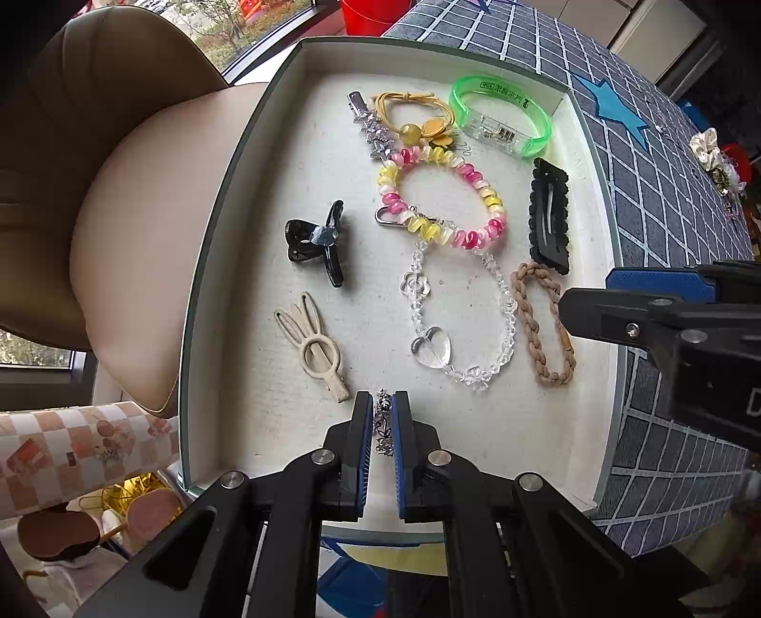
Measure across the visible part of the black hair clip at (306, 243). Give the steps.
True size ≈ 2.2 cm
Edges: (287, 243), (335, 243)
Apparent size = 335 - 287 = 48 px
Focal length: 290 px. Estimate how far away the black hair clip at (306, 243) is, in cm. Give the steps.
Distance from the camera = focal length · true size / apparent size = 290 · 2.2 / 48 = 13.3 cm
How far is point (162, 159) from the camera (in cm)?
28.7
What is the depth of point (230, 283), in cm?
13.6
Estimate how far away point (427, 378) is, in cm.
14.1
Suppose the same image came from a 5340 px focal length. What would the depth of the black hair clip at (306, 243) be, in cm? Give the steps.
Distance from the camera = focal length · true size / apparent size = 5340 · 2.2 / 48 = 244.8 cm
